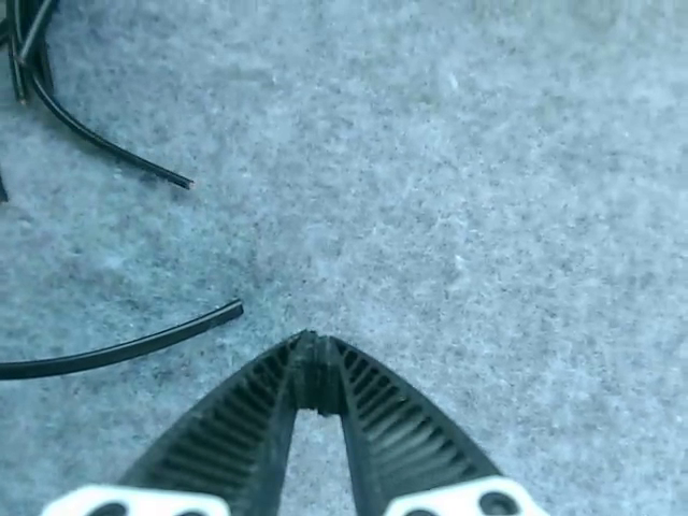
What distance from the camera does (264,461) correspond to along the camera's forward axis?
86 millimetres

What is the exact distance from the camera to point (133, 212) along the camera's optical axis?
0.16m

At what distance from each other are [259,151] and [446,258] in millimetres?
74

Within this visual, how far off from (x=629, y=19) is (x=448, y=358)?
0.15 meters

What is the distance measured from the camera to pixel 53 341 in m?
0.15

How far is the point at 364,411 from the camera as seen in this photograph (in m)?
0.10

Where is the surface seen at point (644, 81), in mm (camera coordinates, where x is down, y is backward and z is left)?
(-69, -188, -112)

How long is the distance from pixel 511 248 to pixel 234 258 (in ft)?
0.31

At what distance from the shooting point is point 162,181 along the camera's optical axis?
163 millimetres

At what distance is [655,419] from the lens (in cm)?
16.6

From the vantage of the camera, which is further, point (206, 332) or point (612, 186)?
point (612, 186)

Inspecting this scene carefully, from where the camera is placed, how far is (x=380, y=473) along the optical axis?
0.274 feet

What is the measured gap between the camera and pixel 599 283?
0.17 meters

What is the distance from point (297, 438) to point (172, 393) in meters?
0.04

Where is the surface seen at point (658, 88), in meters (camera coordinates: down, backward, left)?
(-0.066, -0.188, -0.118)

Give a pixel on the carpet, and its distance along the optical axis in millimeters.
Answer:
(484, 161), 175 millimeters
